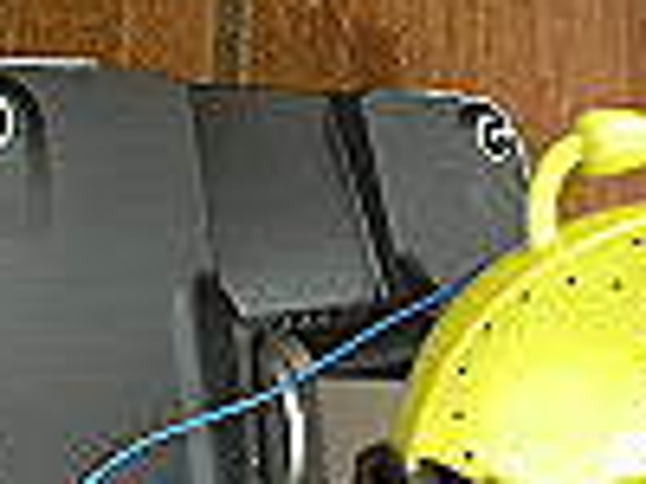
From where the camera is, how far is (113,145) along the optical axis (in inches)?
18.45

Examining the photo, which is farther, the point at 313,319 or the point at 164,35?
the point at 164,35

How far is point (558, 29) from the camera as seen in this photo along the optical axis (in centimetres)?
129.5

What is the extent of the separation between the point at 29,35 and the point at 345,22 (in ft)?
1.648

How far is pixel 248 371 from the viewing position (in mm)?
453

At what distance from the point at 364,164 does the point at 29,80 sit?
0.326m

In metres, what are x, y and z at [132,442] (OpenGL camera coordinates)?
(-0.136, -0.142, -0.417)

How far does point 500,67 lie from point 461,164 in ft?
1.963

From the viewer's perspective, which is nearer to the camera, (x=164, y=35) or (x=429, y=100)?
(x=429, y=100)

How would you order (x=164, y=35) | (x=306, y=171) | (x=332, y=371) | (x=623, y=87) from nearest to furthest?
(x=332, y=371), (x=306, y=171), (x=164, y=35), (x=623, y=87)

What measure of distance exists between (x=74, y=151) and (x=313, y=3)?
619 mm

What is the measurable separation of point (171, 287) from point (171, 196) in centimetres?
7.7

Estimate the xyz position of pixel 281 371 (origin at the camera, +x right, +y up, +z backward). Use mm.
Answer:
(-30, -90, -413)

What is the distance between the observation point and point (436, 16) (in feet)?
3.600

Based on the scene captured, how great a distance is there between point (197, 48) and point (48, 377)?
22.15 inches

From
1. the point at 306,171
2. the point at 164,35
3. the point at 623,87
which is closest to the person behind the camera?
the point at 306,171

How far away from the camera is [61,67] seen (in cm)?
46.4

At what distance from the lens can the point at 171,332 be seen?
1.470 ft

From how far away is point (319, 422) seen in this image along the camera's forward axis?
386mm

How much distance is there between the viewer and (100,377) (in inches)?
16.60

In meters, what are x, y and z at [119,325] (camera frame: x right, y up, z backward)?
(-0.153, -0.063, -0.436)

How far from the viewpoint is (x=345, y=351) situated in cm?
42.1

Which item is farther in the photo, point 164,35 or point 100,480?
point 164,35
